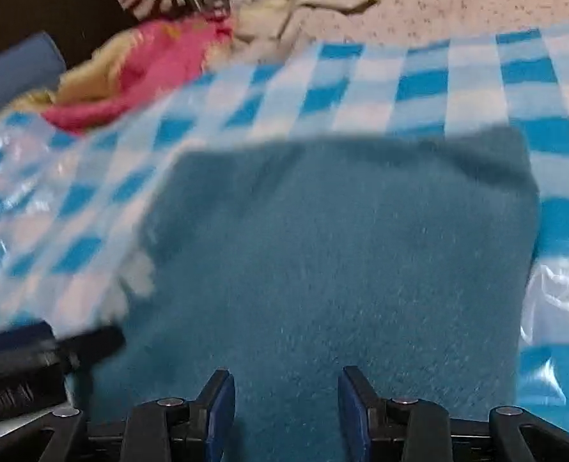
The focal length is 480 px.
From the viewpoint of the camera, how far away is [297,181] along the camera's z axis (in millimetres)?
259

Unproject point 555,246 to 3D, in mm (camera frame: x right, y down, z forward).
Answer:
(159, 7, 248)

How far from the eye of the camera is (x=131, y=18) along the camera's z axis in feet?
4.916

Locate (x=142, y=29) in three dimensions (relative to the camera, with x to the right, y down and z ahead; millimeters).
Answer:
(-320, -464, 984)

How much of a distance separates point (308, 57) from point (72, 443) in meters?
0.575

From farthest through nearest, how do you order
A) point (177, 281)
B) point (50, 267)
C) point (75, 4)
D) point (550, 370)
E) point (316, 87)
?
point (75, 4), point (316, 87), point (50, 267), point (177, 281), point (550, 370)

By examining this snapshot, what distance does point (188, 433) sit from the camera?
0.090m

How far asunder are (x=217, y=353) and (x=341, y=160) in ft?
0.417

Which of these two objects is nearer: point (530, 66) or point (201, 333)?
point (201, 333)

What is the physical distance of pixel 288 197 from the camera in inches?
9.95

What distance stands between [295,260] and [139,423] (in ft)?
0.446

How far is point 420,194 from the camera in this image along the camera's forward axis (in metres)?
0.219

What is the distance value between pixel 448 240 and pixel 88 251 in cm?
38.1

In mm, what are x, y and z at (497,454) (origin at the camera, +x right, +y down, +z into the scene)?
(39, 40, 73)

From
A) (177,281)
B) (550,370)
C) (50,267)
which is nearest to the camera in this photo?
(550,370)

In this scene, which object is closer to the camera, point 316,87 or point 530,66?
point 530,66

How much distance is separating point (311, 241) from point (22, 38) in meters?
1.293

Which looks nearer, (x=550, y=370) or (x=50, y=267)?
(x=550, y=370)

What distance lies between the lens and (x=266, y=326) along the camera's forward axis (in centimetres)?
19.2

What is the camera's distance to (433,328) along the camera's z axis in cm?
15.9

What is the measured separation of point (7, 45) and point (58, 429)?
1.345m

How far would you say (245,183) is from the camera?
0.278 metres

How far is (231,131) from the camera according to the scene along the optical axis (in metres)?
0.538
